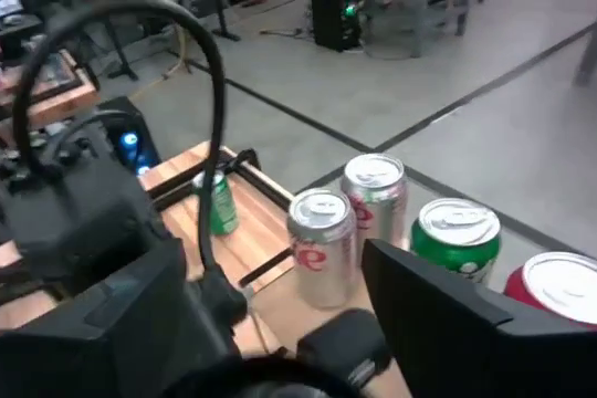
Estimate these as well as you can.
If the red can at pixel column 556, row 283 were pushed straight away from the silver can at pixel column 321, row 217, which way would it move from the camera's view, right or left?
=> right
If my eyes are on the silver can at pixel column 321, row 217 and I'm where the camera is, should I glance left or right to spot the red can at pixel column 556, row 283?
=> right
